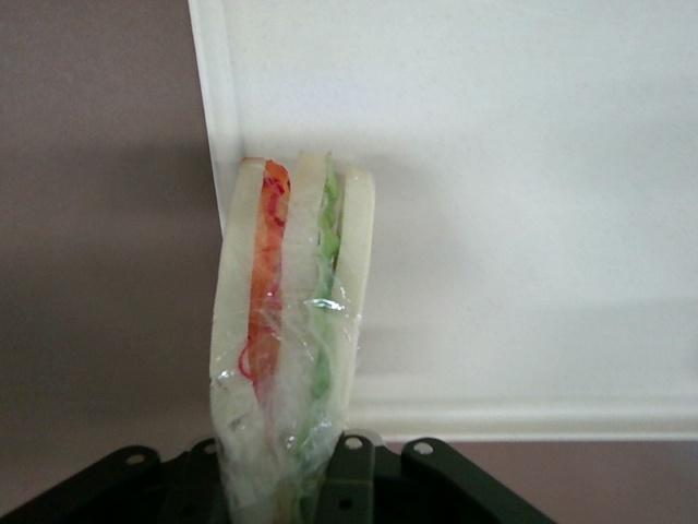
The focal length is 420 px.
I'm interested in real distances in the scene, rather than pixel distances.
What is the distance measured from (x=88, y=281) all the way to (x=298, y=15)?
167mm

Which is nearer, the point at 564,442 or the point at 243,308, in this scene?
the point at 243,308

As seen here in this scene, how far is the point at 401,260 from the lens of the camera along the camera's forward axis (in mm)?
207

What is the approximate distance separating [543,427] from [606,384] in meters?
0.041

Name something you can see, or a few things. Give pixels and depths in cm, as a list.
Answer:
- sandwich [292, 329]: 11.9 cm

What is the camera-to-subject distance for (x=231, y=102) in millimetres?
185

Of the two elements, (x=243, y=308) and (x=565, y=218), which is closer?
(x=243, y=308)

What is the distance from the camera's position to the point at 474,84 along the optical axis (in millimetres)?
179

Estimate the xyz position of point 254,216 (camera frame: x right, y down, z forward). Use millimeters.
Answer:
(-33, -17, 142)

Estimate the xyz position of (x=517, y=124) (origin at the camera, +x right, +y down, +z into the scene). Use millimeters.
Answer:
(72, -62, 183)

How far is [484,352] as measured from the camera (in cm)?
22.3

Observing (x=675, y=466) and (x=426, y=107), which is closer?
(x=426, y=107)

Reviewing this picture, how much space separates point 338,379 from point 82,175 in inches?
6.67

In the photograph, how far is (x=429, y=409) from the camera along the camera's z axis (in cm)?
23.7

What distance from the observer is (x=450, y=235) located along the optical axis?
0.661ft

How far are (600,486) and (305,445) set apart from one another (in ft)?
0.771

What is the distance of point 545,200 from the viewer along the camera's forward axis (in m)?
0.194

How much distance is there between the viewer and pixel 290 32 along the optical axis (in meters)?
0.175
